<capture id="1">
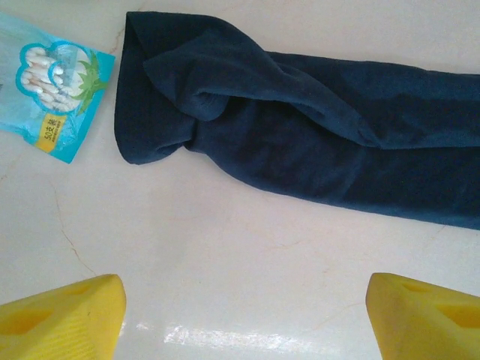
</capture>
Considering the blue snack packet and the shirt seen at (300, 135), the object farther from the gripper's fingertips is the blue snack packet.
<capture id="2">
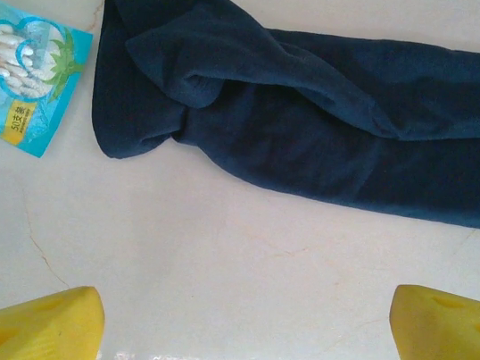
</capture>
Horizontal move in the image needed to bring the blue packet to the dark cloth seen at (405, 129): right.
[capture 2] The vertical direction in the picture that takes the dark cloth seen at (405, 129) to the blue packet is up.
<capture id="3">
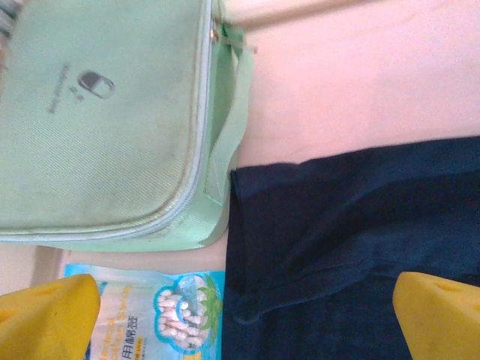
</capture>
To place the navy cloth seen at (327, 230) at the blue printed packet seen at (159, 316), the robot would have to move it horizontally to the left in the image.
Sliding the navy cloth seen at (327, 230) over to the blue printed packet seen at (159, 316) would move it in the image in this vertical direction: down.
